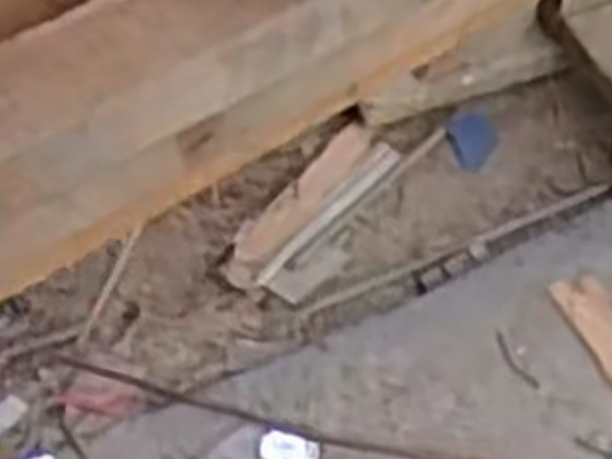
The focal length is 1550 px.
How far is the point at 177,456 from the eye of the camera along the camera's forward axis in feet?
4.960

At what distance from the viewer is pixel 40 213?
2.254ft

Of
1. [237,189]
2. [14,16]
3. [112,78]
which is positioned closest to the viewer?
[112,78]

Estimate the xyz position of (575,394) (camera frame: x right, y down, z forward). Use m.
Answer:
(0.267, 0.163, 1.539)

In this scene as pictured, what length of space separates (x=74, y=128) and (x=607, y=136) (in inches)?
46.23

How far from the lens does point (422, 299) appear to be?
1.616 m

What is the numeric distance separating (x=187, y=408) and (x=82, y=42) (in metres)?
0.904

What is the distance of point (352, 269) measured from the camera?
167.4 cm

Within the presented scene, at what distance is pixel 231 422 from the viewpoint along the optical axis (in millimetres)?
1537

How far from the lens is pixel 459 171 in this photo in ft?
5.729

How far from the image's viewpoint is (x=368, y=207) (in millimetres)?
1724

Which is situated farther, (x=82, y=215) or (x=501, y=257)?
(x=501, y=257)

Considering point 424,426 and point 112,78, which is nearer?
point 112,78

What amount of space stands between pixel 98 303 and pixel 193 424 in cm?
20.8

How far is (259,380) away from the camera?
1572 millimetres

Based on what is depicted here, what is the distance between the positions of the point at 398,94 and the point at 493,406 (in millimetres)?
412

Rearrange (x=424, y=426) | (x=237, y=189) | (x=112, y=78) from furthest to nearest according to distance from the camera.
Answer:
(x=237, y=189) > (x=424, y=426) > (x=112, y=78)

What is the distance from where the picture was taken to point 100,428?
5.029ft

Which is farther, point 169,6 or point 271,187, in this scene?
point 271,187

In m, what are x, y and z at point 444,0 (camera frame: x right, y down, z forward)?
(0.067, -0.110, 0.752)

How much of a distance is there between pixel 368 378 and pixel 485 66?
1.395 feet

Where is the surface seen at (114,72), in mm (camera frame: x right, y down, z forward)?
(-82, -67, 669)

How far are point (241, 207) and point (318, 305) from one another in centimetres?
16.3
